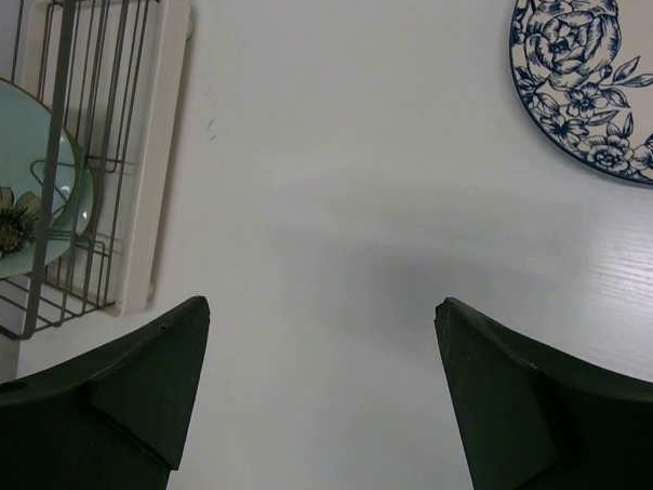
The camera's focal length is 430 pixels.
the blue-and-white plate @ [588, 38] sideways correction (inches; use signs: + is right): 7.3
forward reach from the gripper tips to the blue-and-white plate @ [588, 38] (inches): 8.6
